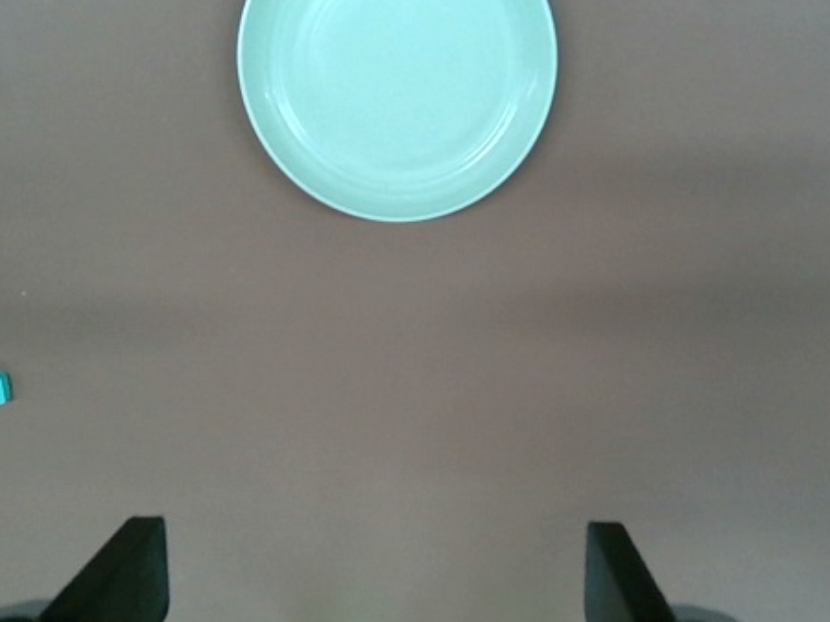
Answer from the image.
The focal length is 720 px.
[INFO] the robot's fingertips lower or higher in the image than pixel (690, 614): higher
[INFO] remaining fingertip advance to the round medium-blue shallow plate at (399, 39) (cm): 31.6
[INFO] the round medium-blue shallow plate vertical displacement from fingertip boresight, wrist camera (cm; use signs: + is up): 17.7
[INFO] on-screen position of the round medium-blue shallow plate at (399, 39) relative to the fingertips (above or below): above
